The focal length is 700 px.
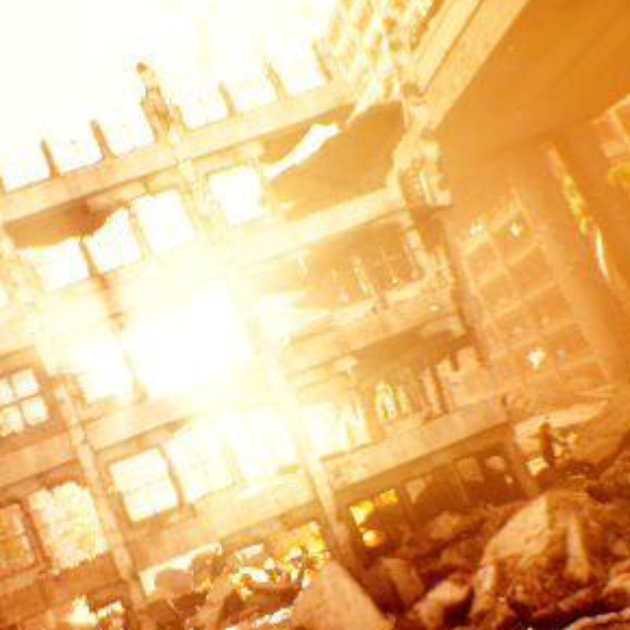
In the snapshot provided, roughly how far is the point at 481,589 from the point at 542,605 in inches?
95.5

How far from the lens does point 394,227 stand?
19.2m

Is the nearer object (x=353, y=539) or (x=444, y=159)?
(x=353, y=539)

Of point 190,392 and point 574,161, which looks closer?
point 190,392

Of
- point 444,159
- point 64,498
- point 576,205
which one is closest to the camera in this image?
point 444,159

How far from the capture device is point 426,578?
618 inches

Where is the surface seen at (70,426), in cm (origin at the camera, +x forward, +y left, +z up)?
(1564, 583, -268)

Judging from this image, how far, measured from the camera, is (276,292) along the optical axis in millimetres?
23197

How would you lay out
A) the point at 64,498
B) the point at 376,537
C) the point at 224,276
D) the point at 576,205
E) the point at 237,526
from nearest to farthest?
the point at 237,526
the point at 224,276
the point at 376,537
the point at 576,205
the point at 64,498

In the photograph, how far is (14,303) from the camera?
1629 centimetres

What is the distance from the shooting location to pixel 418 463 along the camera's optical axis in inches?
688

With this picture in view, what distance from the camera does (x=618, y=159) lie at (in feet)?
169

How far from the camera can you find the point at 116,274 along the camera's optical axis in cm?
1707

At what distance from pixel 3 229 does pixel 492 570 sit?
13.4 meters

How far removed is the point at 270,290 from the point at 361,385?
7.08m

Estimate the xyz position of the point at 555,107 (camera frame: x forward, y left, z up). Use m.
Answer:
(36.82, -10.92, 9.56)

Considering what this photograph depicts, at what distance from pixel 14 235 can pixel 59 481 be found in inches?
269

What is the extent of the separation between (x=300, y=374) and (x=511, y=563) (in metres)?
6.62

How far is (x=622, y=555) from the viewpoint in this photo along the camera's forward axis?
34.7ft

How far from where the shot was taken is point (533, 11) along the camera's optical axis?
1077 inches

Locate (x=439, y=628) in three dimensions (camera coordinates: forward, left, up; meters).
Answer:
(12.57, -2.18, -5.68)

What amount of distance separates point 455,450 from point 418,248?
5.28 m

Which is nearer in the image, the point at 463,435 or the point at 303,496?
the point at 303,496
